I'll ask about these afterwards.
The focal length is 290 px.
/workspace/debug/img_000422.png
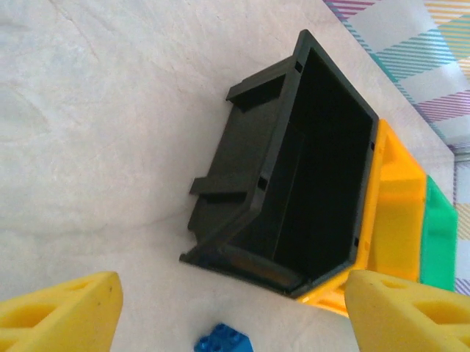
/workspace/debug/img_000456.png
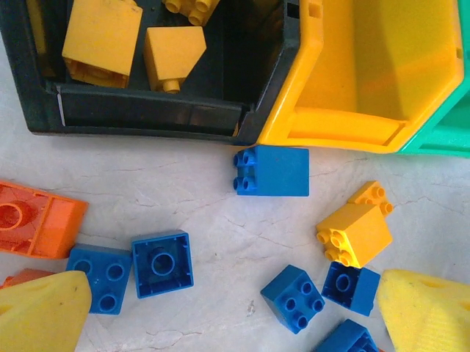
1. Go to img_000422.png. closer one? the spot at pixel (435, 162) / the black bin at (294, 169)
The black bin at (294, 169)
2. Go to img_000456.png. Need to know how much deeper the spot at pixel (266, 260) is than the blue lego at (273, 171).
0.030m
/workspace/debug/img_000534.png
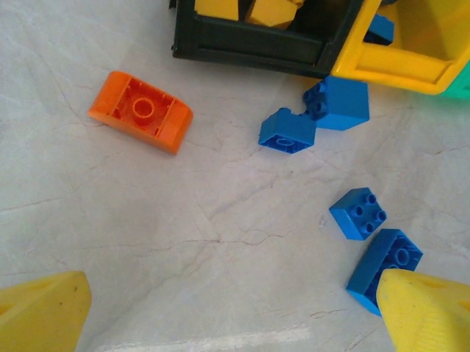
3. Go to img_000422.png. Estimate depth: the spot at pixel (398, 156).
0.306m
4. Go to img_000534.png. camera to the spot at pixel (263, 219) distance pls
0.221m
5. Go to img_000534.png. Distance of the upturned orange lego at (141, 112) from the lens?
0.187m
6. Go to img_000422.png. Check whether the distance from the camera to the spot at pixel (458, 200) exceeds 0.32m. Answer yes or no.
Yes
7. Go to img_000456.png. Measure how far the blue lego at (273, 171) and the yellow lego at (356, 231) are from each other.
0.079m
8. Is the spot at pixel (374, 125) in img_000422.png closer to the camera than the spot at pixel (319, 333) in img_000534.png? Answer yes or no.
No
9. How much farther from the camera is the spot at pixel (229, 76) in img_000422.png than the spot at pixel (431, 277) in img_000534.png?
0.183m
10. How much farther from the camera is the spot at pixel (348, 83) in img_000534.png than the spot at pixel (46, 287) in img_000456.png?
0.147m
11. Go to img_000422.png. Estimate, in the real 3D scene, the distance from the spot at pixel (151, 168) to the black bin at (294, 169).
0.153m
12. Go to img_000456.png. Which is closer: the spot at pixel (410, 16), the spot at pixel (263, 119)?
The spot at pixel (263, 119)
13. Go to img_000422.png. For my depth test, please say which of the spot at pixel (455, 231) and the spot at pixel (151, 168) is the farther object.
The spot at pixel (455, 231)
